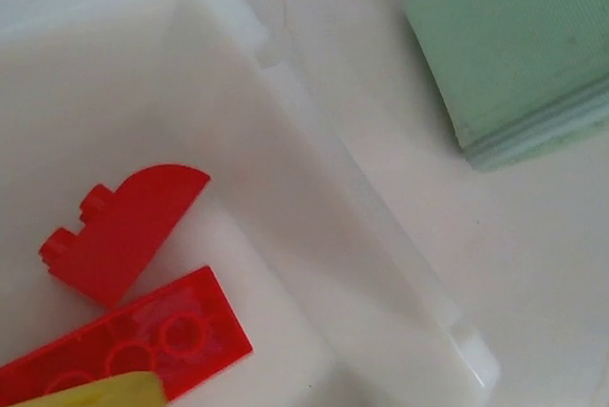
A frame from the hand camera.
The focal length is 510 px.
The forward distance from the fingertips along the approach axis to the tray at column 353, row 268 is 6.4 cm.
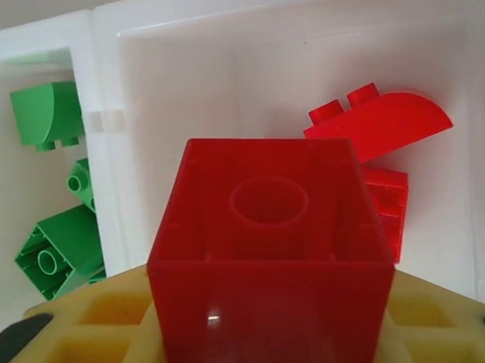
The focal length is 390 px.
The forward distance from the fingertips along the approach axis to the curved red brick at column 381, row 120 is 5.2 cm.
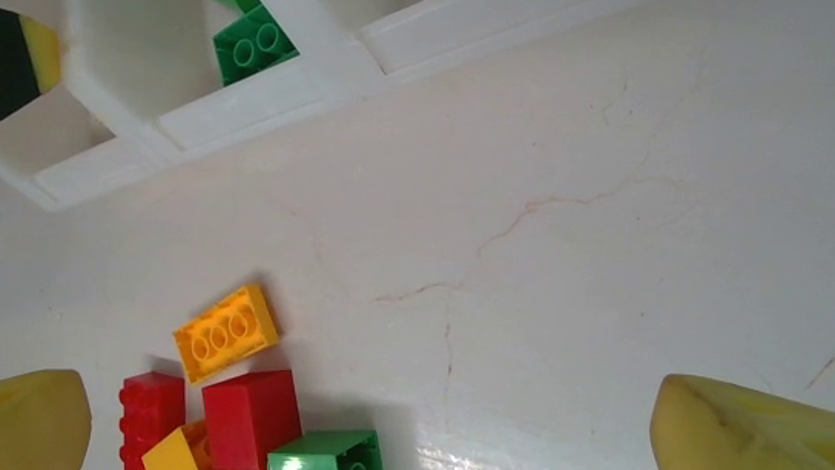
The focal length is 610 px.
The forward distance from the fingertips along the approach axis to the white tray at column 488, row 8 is 14.0 cm.
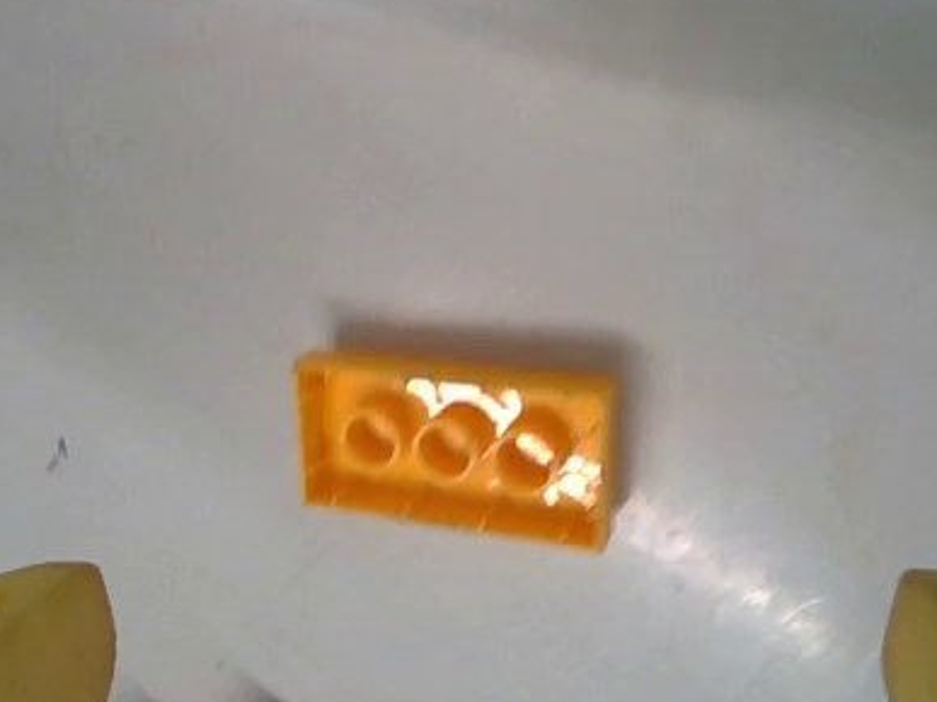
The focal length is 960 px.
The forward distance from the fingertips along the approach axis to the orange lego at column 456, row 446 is 8.2 cm.
